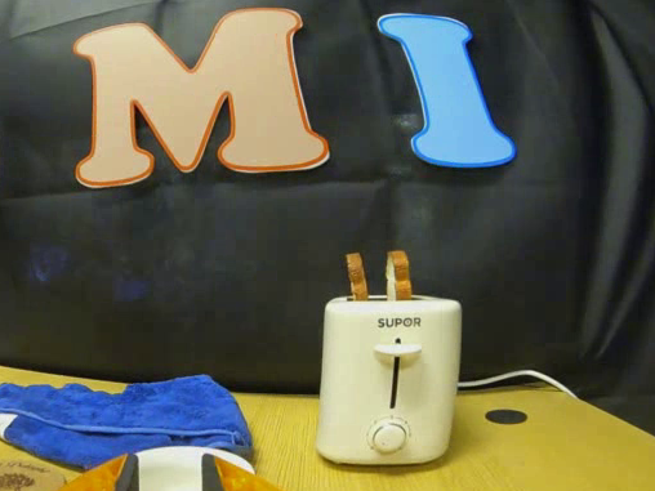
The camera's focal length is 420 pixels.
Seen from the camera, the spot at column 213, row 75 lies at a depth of 577 millimeters.
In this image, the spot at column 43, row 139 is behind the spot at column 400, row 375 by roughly 223 millimeters.
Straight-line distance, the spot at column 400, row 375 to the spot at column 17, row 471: 358 millimeters.
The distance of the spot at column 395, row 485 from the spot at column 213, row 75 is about 643 millimeters.
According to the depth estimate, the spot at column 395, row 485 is 312 millimeters from the camera.
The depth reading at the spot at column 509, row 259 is 579 millimeters.
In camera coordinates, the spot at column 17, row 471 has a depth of 234 millimeters.
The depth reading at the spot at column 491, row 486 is 294 millimeters.
